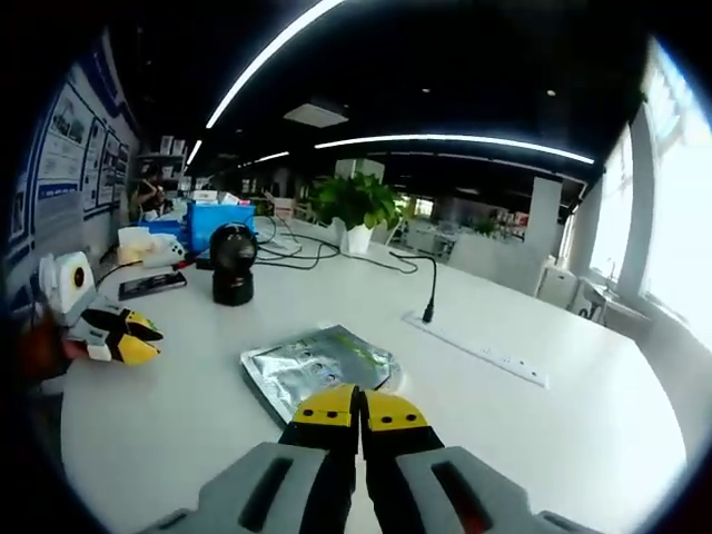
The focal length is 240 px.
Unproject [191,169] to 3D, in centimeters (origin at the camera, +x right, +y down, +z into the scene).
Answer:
(-484.7, -287.9, 461.4)

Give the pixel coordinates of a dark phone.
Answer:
(154, 285)

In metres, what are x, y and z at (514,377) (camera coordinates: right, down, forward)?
(0.221, 0.156, 0.283)

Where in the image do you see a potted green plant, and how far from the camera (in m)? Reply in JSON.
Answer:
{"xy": [356, 207], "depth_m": 0.810}

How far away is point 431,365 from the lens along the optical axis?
12.06 inches

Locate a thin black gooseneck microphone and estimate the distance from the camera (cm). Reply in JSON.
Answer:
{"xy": [428, 313], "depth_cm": 42.7}

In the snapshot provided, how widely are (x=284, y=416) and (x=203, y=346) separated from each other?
0.158 metres

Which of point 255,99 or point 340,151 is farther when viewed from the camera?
point 340,151

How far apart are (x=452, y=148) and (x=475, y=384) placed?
16.643ft

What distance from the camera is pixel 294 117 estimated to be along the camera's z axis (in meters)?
3.505

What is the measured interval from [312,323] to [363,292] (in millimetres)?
188

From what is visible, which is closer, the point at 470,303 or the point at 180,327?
the point at 180,327

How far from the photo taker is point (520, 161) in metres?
3.657

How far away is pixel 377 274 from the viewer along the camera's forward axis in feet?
2.248

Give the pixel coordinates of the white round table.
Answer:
(534, 445)

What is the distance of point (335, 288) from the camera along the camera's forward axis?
0.524 m

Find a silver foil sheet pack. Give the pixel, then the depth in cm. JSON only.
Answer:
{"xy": [319, 369], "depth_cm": 23.9}

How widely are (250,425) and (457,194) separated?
5572mm

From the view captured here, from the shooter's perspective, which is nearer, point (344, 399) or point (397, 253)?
point (344, 399)

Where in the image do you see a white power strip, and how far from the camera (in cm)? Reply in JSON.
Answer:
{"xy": [475, 350], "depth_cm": 35.2}

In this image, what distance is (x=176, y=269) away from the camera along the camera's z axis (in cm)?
42.9

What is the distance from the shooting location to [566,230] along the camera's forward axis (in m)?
3.758

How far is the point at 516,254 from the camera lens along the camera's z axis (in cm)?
87.9
